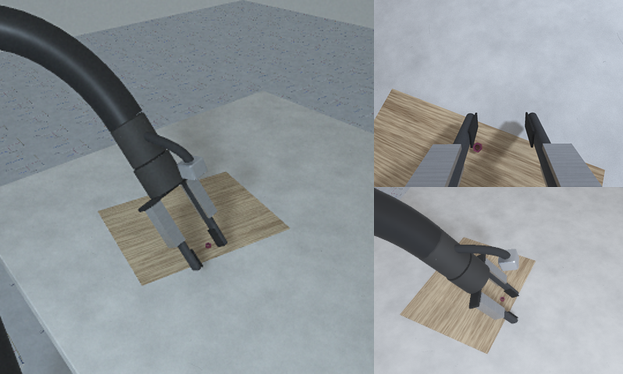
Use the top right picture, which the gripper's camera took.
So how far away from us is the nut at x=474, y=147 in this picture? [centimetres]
Its depth is about 16.0 centimetres.
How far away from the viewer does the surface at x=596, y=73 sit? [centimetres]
Close to 17.1 centimetres.
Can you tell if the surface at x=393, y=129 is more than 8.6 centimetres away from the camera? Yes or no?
yes
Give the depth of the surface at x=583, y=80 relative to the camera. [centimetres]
17.1 centimetres from the camera.
